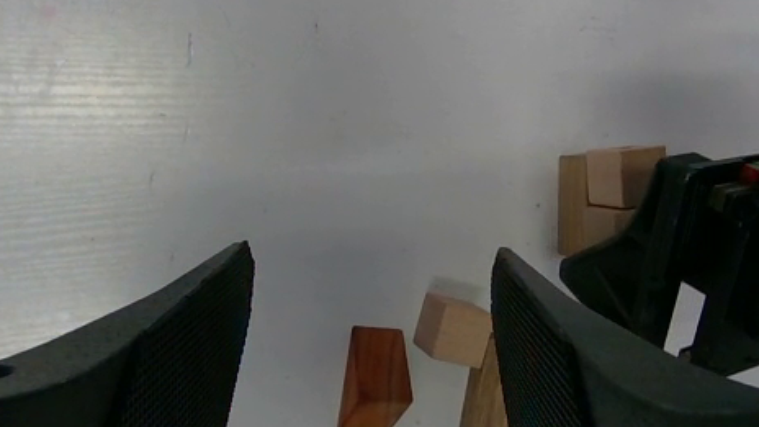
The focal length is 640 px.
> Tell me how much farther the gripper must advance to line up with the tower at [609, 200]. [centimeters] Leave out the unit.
12.8
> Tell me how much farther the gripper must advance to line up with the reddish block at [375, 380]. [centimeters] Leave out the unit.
4.9
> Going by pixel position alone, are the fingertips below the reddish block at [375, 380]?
no
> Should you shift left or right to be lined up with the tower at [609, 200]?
right
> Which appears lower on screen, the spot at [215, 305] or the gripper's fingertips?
the spot at [215, 305]
